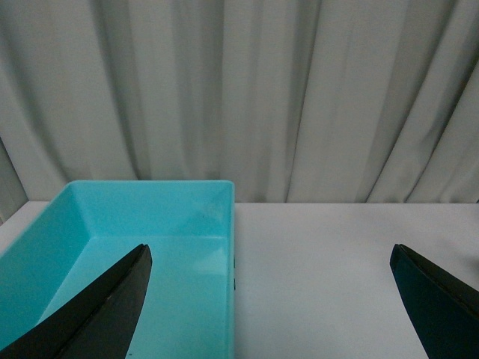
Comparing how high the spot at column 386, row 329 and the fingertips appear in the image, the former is lower.
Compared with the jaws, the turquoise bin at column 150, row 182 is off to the left.
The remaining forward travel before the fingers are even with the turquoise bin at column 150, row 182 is 29.8 cm.
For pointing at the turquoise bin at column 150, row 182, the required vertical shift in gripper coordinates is down.
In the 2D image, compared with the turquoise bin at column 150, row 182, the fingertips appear lower.
